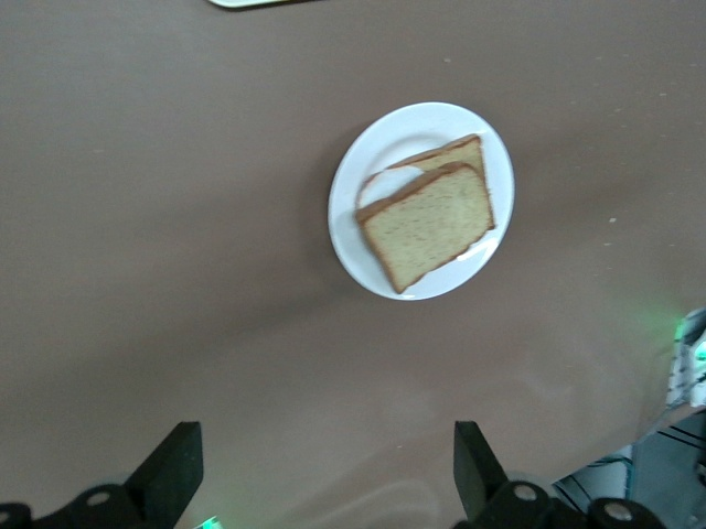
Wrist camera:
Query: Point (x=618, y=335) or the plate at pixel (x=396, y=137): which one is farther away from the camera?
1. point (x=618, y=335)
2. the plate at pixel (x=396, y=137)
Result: 1
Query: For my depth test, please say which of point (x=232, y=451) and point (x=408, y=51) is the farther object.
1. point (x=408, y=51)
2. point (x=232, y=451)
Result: 2
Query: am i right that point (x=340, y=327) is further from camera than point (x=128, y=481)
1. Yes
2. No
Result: 1
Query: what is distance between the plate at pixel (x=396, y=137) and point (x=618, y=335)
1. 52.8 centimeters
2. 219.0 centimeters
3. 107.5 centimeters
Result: 1
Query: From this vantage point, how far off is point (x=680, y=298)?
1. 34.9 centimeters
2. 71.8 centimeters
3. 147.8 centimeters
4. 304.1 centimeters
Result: 2
